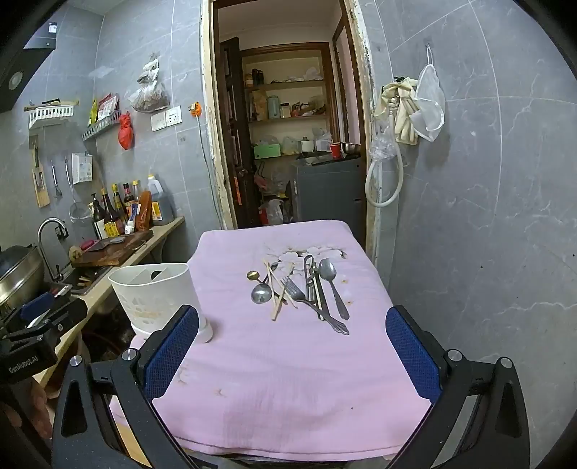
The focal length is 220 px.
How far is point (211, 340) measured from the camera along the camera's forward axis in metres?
0.337

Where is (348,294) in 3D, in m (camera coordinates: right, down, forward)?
(0.114, 0.098, 0.412)

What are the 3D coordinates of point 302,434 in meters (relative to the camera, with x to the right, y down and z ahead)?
(0.014, 0.214, 0.180)

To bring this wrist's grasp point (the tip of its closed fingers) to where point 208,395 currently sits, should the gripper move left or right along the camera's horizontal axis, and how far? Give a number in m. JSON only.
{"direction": "left", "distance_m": 0.104}

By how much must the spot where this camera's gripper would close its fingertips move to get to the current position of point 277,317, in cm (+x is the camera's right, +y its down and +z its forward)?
(-2.3, 9.4, 24.9)

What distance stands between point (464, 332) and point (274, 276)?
617 mm

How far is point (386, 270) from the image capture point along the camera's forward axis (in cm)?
115.3

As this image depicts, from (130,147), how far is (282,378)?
1.190 meters

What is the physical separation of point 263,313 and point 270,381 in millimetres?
149

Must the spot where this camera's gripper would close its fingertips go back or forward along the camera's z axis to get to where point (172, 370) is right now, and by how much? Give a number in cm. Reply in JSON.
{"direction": "back", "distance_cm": 5.7}

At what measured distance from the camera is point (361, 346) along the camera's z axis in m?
0.296

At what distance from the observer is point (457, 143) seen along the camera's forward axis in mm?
465

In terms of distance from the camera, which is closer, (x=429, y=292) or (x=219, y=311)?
(x=219, y=311)

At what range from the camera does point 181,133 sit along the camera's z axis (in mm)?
848

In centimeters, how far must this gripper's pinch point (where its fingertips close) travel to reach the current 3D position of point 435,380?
9.1

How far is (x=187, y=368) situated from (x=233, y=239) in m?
0.481

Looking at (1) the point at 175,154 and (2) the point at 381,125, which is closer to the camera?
(2) the point at 381,125

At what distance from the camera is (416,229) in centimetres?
82.2

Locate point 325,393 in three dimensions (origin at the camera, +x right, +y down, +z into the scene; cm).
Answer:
(4.5, 18.9, 23.3)

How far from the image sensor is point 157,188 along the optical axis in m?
0.885

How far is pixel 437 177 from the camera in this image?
613 mm

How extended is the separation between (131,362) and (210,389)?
0.745 feet

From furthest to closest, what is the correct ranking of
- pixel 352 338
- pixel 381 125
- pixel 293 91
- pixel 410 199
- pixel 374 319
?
pixel 293 91
pixel 410 199
pixel 381 125
pixel 374 319
pixel 352 338

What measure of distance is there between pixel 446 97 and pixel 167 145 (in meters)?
1.148

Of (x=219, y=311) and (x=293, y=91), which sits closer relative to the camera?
(x=219, y=311)

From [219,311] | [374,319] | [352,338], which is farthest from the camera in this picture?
[219,311]

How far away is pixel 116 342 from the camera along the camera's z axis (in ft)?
2.232
